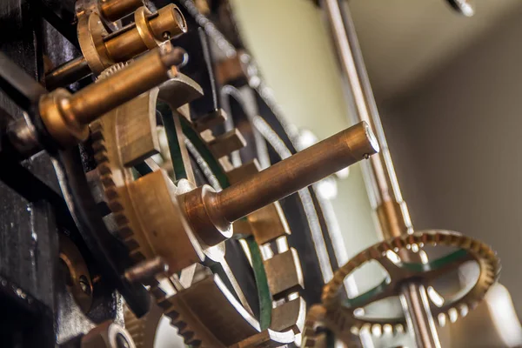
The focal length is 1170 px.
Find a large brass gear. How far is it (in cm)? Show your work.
Position in the image: (182, 243)
Edge pixels: (106, 73), (265, 344)
Size in the image = √((265 − 106)² + (344 − 73)²) = 314 px
True size ≈ 26.2 cm
Depth = focal length × true size / size in the image = 1170 × 26.2 / 314 = 97.6 cm
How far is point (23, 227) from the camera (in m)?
0.933
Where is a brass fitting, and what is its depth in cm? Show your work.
Position in the image: (275, 183)
Edge pixels: (190, 223), (374, 136)
Size in the image = √((374 − 190)² + (223 − 136)²) = 204 px
True size ≈ 16.5 cm
Depth = focal length × true size / size in the image = 1170 × 16.5 / 204 = 94.6 cm
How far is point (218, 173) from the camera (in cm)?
116.4
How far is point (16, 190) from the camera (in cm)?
94.2
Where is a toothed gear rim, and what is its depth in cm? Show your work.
Position in the image: (409, 271)
Edge pixels: (324, 301), (496, 256)
Size in the image = √((496 − 324)² + (301 − 256)²) = 178 px
True size ≈ 18.2 cm
Depth = focal length × true size / size in the image = 1170 × 18.2 / 178 = 119.6 cm
